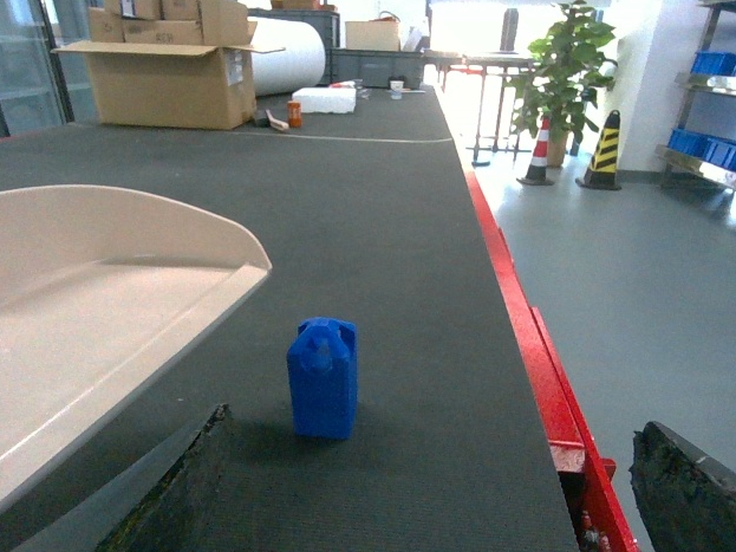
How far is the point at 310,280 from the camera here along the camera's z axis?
2.071ft

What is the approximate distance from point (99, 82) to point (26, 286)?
1512 mm

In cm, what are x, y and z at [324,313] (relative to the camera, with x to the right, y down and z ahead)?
(-5.0, 4.4, 55.1)

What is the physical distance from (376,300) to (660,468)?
485 millimetres

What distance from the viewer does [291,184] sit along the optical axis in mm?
1016

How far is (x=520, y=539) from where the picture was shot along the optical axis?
293mm

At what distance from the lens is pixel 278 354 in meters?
0.474

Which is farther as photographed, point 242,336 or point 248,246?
point 242,336

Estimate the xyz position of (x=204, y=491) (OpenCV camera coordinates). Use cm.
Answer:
(-3.0, 4.0, 8.7)

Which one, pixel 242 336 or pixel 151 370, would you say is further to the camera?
pixel 242 336

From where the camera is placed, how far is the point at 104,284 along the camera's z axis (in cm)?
33.7

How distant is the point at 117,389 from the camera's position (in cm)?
23.4

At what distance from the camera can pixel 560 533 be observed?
296mm

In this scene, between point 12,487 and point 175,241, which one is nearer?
point 12,487

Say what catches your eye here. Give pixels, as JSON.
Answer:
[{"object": "white roll", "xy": [295, 63]}, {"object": "potted plant", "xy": [568, 63]}, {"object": "cardboard box", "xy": [160, 75]}, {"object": "striped cone", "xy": [604, 142]}]

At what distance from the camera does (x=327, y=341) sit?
33.0 cm

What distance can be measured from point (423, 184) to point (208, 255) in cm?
73.8

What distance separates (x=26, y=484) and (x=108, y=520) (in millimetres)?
164
